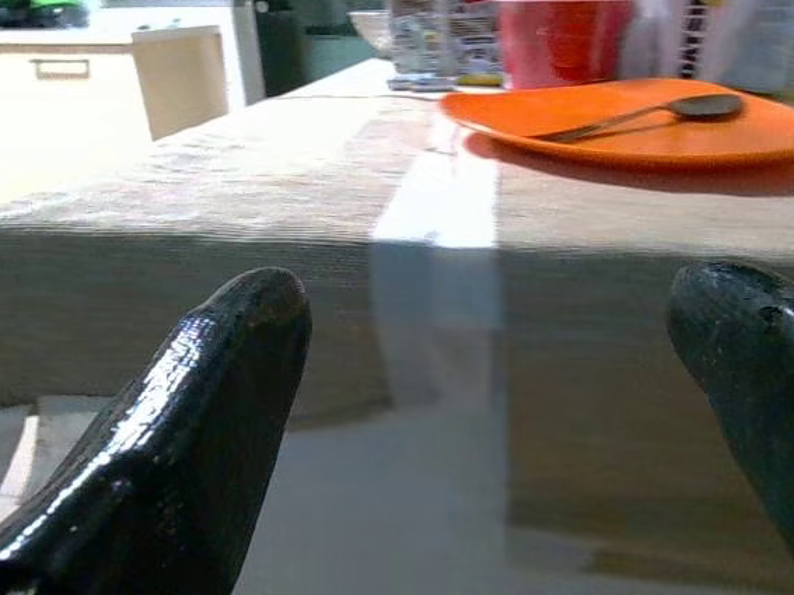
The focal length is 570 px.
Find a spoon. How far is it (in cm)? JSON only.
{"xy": [707, 105], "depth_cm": 37.3}
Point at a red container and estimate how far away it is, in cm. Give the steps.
Location: (566, 38)
Opposite edges: (499, 42), (622, 42)
Apparent span = 622 - 499 = 123 px
Physical span ≈ 10.3 cm
Depth = focal length * physical span / apparent span = 570 * 10.3 / 123 = 47.7 cm
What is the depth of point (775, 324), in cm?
7.3
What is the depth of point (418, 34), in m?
0.573
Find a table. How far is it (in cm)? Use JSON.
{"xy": [461, 329], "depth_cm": 19.7}
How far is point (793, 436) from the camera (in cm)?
7.1
